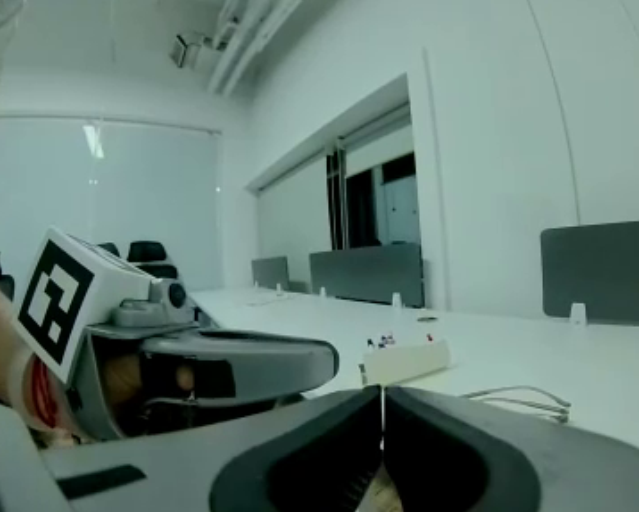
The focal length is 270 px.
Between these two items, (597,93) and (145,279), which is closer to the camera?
(145,279)

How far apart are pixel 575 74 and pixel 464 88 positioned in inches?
16.02

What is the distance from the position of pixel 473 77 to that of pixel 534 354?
0.971 metres

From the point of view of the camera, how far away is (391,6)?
1.097 m

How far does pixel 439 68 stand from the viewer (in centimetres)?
90.4

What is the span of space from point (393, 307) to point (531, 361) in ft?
2.209

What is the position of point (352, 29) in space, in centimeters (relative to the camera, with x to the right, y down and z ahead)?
(13.7, -139.8, 137.0)

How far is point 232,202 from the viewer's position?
2760mm

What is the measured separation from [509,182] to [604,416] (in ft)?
2.470

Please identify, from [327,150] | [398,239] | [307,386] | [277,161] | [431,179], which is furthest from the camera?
[277,161]

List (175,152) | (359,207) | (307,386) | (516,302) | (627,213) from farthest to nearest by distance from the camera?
(175,152) → (359,207) → (516,302) → (627,213) → (307,386)

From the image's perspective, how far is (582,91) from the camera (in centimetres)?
48.2

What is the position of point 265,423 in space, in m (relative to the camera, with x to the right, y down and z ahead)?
(-0.018, 0.049, 0.074)

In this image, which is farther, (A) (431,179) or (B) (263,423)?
(A) (431,179)

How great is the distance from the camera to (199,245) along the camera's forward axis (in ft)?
8.571

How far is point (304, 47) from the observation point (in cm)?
186.8

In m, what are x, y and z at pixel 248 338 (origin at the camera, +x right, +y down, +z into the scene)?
(-0.052, 0.058, 0.192)

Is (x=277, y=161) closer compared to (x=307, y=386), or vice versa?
(x=307, y=386)

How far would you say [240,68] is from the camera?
2311mm

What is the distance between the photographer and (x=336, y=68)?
150.3 cm

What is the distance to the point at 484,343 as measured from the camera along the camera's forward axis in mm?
527

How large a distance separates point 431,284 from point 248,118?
2.777 meters

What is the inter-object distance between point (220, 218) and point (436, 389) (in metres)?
2.668
